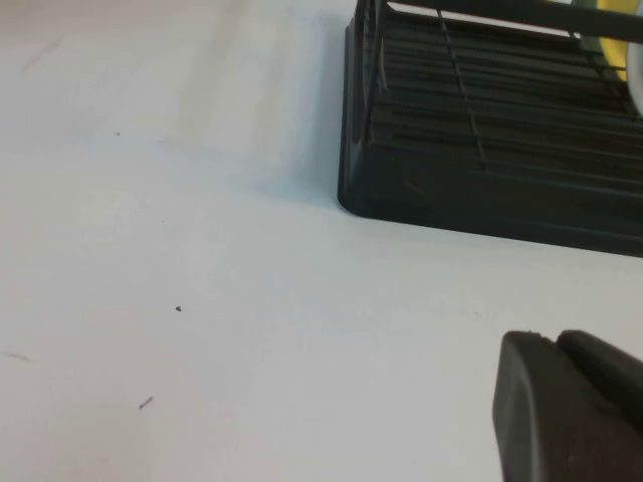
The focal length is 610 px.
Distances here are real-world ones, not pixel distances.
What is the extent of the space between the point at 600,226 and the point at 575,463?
0.363m

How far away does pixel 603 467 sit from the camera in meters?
0.075

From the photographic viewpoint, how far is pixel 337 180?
43.8cm

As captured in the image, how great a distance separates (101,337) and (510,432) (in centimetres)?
24.9

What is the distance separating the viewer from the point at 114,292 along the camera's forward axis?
13.23 inches

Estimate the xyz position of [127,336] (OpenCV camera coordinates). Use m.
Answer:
(-0.100, 0.046, 0.312)

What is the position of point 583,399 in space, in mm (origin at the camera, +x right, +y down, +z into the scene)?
(38, 23, 91)

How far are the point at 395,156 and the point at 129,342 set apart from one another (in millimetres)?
193

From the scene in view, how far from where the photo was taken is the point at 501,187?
390 mm

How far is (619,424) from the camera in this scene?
86 mm

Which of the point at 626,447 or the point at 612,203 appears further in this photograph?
the point at 612,203

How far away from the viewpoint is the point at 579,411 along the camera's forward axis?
88mm

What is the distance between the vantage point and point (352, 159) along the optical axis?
410 millimetres

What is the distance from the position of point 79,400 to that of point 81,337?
0.038m

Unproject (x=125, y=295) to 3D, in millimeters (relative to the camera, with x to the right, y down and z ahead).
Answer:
(-108, 27, 334)

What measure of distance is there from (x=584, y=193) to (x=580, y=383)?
325mm

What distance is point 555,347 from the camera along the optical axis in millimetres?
109

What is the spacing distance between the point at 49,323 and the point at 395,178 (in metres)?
0.218

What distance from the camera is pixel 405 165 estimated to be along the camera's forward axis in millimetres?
385
